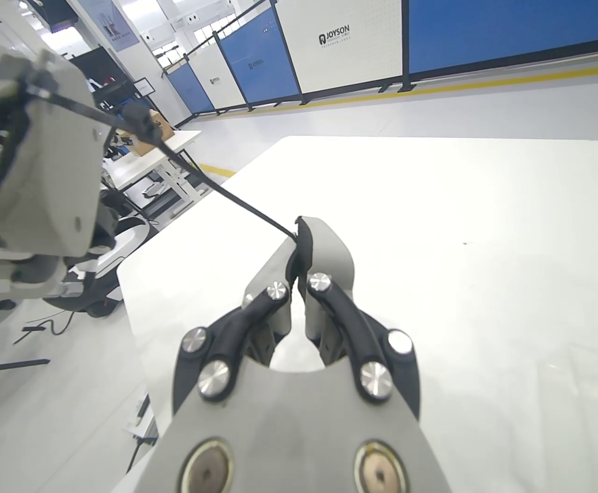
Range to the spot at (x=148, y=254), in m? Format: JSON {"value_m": 0.46}
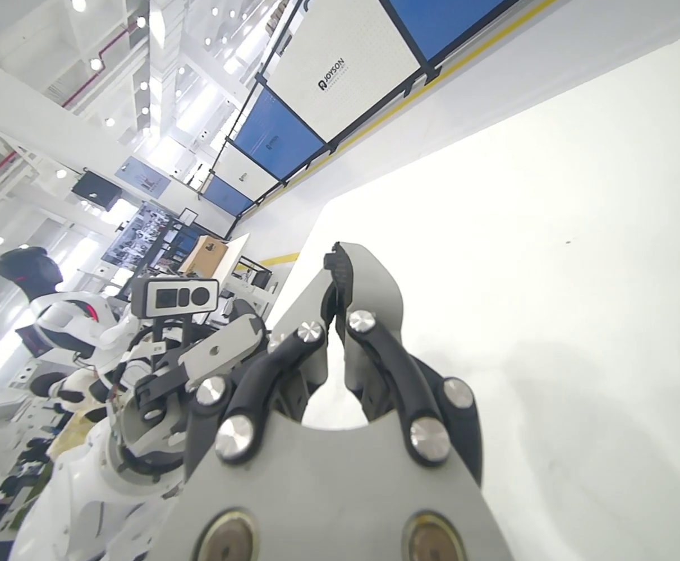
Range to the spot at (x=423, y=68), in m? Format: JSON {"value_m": 2.00}
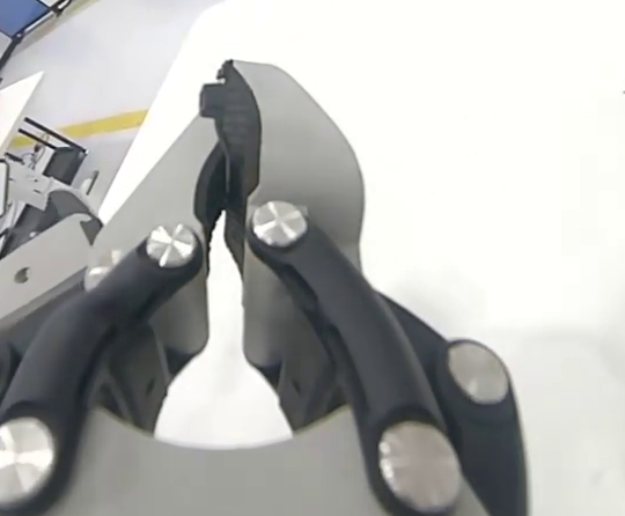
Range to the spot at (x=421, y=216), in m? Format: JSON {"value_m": 0.34}
